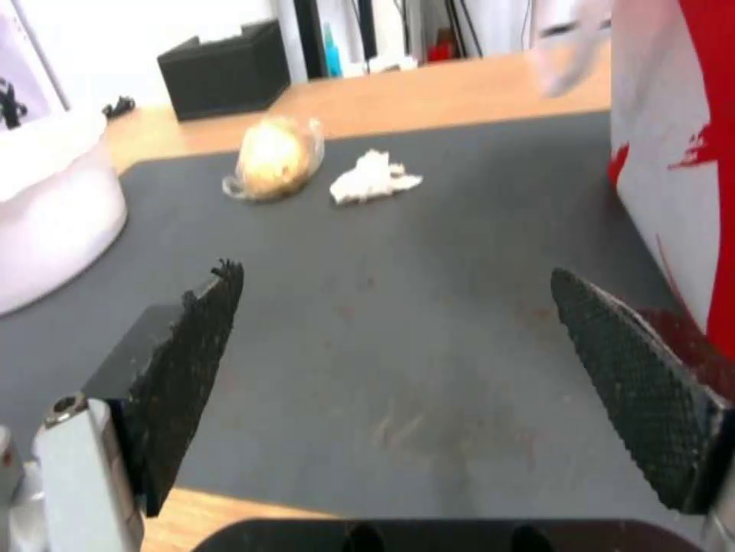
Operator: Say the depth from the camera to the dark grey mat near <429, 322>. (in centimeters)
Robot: Its depth is about 27.9 centimeters.
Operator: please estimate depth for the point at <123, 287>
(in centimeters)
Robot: That's 38.8 centimeters.
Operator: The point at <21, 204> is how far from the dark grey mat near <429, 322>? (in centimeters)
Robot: ~38.5 centimeters
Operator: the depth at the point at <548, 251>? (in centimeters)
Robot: Estimated at 30.2 centimeters.
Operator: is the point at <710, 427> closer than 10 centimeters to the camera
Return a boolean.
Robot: True
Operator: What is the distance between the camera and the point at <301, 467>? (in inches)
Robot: I'd say 8.9 inches.
